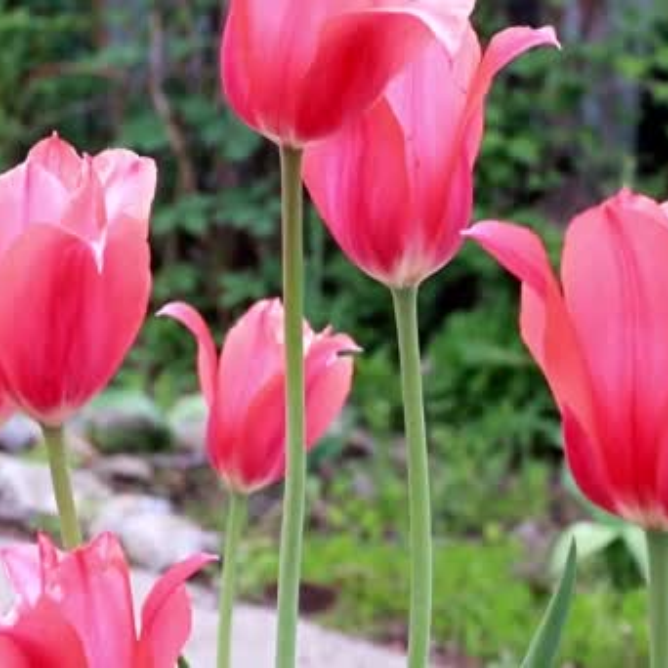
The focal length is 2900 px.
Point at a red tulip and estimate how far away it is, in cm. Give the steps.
Pixel: (63, 274)
Endpoints: (40, 420), (84, 157)
Size in the image = √((84 - 40)² + (420 - 157)²) = 267 px
Actual size ≈ 7.1 cm
Depth = focal length × actual size / size in the image = 2900 × 7.1 / 267 = 77.1 cm
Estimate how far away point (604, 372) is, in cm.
73.9
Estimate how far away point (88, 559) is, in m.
0.712
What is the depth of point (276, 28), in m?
0.753
